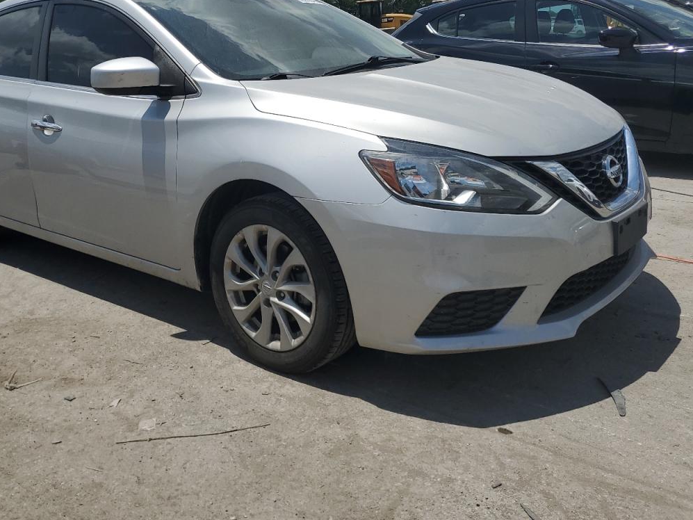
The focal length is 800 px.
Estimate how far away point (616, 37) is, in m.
6.910
